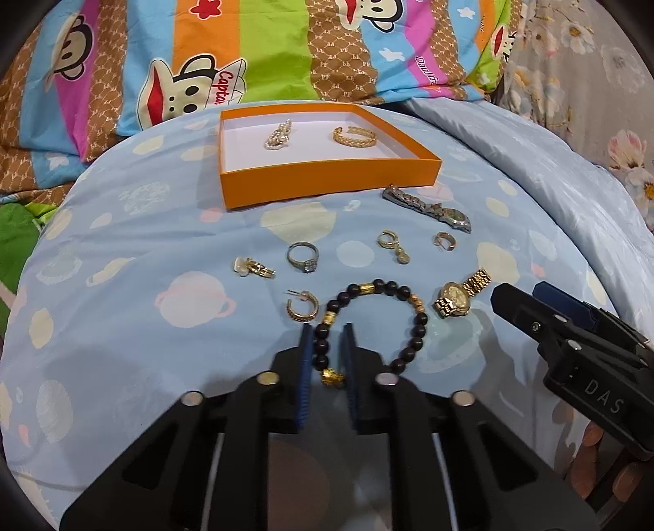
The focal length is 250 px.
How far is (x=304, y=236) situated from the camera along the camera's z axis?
0.170 metres

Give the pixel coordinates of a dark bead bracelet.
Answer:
(379,322)

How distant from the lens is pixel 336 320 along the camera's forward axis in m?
0.133

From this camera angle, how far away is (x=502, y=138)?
0.356m

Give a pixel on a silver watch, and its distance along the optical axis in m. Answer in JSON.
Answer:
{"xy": [429, 209], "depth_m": 0.204}

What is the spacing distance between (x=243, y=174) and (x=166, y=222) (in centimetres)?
7.7

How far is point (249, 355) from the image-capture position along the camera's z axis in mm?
116

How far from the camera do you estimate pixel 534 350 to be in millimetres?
125

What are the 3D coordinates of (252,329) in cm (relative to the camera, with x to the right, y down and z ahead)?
(-3.9, 3.4, 12.6)

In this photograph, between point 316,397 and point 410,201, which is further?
point 410,201

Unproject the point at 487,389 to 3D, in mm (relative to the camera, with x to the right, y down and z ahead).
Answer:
(91, 71, 109)

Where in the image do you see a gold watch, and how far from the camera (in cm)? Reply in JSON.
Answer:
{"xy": [459, 294], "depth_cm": 14.6}

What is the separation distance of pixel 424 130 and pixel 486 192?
0.682ft

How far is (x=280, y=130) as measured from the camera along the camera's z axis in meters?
0.269

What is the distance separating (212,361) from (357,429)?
0.266 ft

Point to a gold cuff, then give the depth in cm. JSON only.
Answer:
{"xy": [354, 136], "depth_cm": 30.8}

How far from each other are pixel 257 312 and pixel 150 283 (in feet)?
0.256

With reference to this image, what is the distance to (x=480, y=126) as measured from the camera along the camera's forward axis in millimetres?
374

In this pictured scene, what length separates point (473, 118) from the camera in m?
0.404

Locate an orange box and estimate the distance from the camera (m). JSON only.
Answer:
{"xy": [327, 179], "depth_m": 0.193}

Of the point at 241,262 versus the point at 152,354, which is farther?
the point at 241,262

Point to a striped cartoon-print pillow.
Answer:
[245, 53]

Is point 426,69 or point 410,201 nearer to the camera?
point 410,201
